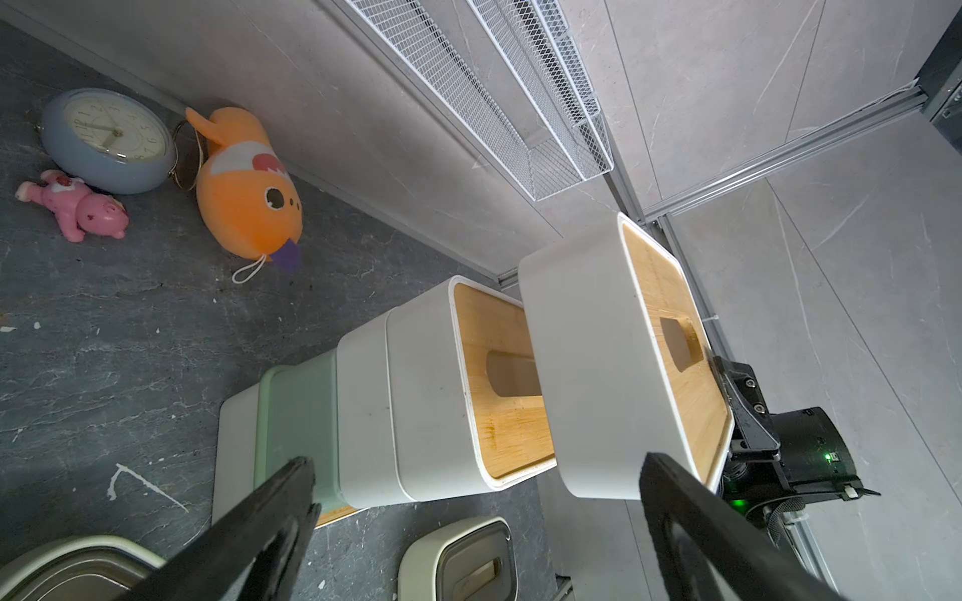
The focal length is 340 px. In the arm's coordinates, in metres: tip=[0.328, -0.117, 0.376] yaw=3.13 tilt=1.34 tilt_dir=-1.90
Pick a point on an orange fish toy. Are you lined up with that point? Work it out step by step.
Orange fish toy: pixel (249, 192)
Where the gripper would land if lowered vertically: (133, 549)
Gap right in the image ≈ -0.065 m, ignoring height (the point only appears right of the landing spot because of the viewpoint)
Gap up in the image ≈ 0.277 m
Image right, in the arm's axes = (cos(yaw), sin(yaw)) = (cos(3.13), sin(3.13)) = (-1.000, 0.012)
Image up, in the arm's axes = (-sin(yaw), cos(yaw)) = (-0.012, -1.000)
Move = gap right · image right + gap up · image up = -0.065 · (-1.000, 0.012) + 0.277 · (-0.012, -1.000) = (0.062, -0.278) m
Target = tip + move = (0.328, -0.117) + (0.062, -0.278) = (0.390, -0.395) m
Distance to move = √(0.062² + (-0.278)²) = 0.285 m
Lined up (within 0.02 m)? 0.285 ≥ 0.02, so no
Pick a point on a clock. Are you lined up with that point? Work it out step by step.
Clock: pixel (106, 138)
Where the gripper would land if lowered vertically: (133, 549)
Gap right in the image ≈ -0.170 m
Gap up in the image ≈ 0.274 m
Image right, in the arm's axes = (cos(yaw), sin(yaw)) = (cos(3.13), sin(3.13)) = (-1.000, 0.012)
Image up, in the arm's axes = (-sin(yaw), cos(yaw)) = (-0.012, -1.000)
Move = gap right · image right + gap up · image up = -0.170 · (-1.000, 0.012) + 0.274 · (-0.012, -1.000) = (0.167, -0.276) m
Target = tip + move = (0.328, -0.117) + (0.167, -0.276) = (0.495, -0.393) m
Distance to move = √(0.167² + (-0.276)²) = 0.323 m
Lined up (within 0.02 m)? 0.323 ≥ 0.02, so no
